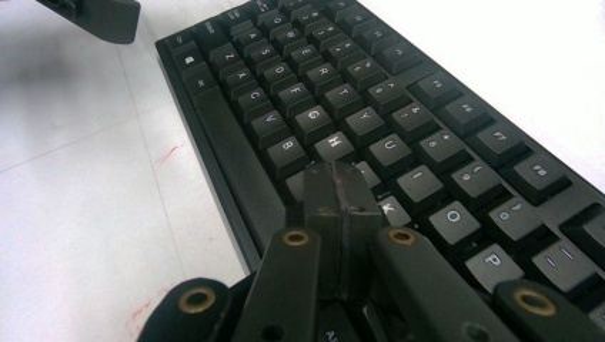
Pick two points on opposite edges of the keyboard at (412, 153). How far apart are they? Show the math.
Physical size ≈ 18.2 cm
Edge pixels: (181, 113), (589, 184)
Size in pixels = √((589 − 181)² + (184 − 113)²) = 414 px
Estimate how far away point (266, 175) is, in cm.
13.3
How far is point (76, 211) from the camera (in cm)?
15.4
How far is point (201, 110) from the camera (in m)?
0.159
